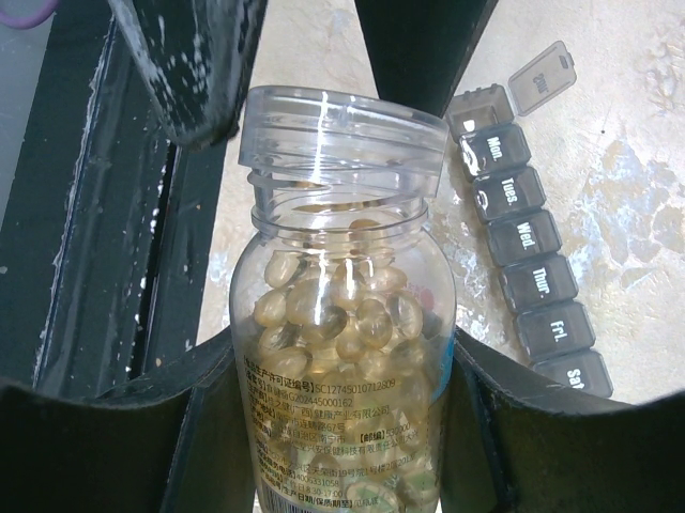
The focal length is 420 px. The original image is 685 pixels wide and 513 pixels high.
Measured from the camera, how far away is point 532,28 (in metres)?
0.29

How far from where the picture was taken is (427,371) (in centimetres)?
8.3

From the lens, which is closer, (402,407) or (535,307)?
(402,407)

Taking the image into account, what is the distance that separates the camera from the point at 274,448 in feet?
0.28

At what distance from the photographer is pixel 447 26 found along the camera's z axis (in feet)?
0.36

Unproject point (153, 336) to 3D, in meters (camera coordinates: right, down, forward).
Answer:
(-0.134, 0.049, 0.283)

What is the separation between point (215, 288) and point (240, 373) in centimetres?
19.9

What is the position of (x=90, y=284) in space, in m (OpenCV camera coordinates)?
(-0.177, 0.015, 0.284)

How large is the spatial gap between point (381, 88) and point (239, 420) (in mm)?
100

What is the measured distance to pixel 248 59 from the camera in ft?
0.20

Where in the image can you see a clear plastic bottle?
[343,322]

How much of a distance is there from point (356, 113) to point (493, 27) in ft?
0.94

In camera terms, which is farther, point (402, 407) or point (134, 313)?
point (134, 313)

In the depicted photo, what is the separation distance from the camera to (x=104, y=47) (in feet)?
1.02

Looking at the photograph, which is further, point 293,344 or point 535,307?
point 535,307

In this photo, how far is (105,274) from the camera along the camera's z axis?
11.21 inches

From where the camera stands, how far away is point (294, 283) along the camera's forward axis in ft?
0.24

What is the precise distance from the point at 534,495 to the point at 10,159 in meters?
0.38
